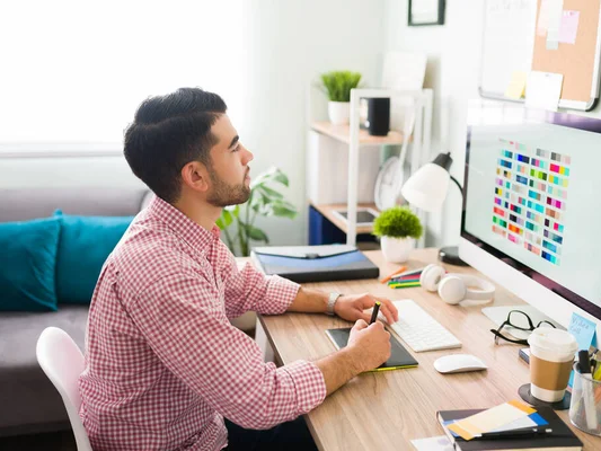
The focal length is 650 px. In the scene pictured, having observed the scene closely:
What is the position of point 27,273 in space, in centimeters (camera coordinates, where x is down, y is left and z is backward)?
(18, 101, -240)

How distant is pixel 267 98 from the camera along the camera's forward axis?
3.17m

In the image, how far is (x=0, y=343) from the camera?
85.1 inches

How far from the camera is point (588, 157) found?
121cm

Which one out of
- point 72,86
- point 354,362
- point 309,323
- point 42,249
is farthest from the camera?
point 72,86

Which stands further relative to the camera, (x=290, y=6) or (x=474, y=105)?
(x=290, y=6)

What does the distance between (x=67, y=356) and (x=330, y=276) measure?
757mm

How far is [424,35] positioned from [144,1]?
4.21ft

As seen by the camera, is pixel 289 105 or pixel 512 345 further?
pixel 289 105

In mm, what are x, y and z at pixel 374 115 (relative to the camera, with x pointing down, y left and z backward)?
(-422, -286, -2480)

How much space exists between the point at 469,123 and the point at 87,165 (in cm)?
202

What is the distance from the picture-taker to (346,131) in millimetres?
2681

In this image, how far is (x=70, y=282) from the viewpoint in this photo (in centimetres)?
248

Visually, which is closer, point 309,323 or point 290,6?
point 309,323

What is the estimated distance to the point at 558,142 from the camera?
130 cm

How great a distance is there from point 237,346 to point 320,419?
19 cm

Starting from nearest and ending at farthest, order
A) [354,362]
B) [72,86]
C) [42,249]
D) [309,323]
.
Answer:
1. [354,362]
2. [309,323]
3. [42,249]
4. [72,86]

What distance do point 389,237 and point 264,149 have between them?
1402 mm

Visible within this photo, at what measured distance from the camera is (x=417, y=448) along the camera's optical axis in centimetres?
105

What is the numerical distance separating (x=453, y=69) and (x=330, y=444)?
66.4 inches

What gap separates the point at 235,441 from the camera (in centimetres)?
151

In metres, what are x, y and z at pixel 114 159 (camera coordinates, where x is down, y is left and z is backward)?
(-0.32, 0.89, -3.10)

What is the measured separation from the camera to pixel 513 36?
76.2 inches
